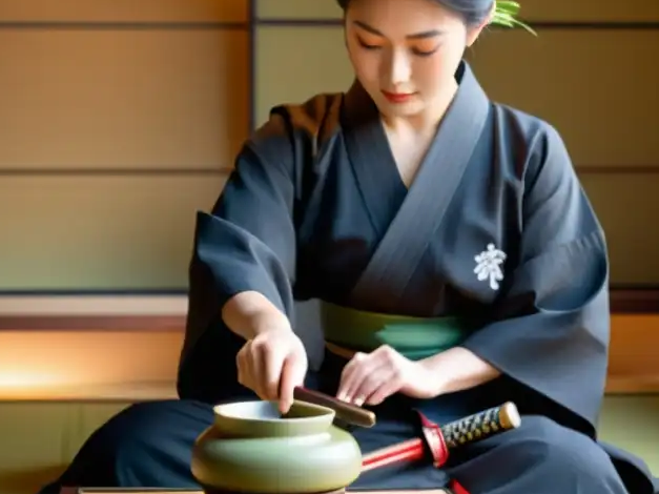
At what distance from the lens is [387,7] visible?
3.09 meters

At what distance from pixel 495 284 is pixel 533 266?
8cm

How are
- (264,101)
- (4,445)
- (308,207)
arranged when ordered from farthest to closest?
(264,101) > (4,445) > (308,207)

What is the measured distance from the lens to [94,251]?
528 centimetres

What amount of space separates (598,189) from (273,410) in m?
2.66

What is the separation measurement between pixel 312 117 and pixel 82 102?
1.98 metres

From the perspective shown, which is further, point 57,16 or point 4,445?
point 57,16

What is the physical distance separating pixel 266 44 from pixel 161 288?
835 mm

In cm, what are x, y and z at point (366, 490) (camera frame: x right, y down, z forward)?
(7, 44, 308)

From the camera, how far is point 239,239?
126 inches

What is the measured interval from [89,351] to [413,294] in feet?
7.47

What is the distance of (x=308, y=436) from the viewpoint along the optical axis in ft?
9.06

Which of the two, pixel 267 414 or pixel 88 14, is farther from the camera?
pixel 88 14

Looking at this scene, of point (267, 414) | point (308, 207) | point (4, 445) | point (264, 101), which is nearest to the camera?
point (267, 414)

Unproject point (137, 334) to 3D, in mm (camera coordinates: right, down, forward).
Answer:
(-612, 279, 5373)

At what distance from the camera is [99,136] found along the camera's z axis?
5.26 meters

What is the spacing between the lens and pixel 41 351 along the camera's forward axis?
5.31 m

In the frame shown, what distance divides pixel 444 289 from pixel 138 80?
222 cm

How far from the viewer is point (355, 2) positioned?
311cm

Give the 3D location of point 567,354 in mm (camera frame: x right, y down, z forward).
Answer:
(455, 207, 3254)

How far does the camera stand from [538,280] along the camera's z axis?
3.26m

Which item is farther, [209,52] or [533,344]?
[209,52]

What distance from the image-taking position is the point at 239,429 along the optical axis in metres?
2.77
